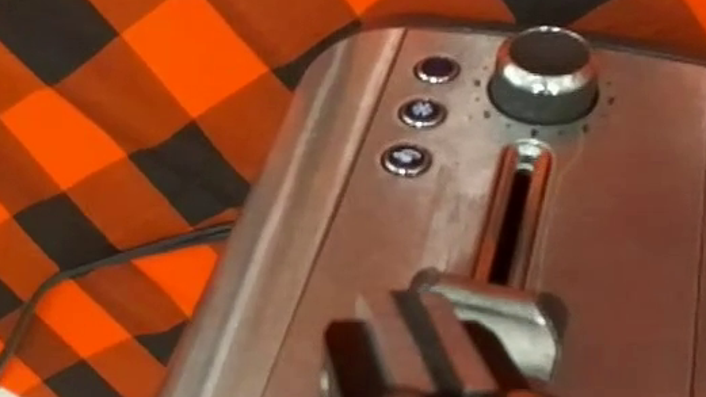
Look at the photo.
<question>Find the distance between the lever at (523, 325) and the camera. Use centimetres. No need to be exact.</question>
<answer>20</answer>
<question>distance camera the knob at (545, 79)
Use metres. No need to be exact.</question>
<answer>0.25</answer>
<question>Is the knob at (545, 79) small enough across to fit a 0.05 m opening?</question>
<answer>Yes.</answer>
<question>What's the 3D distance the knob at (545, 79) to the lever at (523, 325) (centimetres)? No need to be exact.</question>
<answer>8</answer>
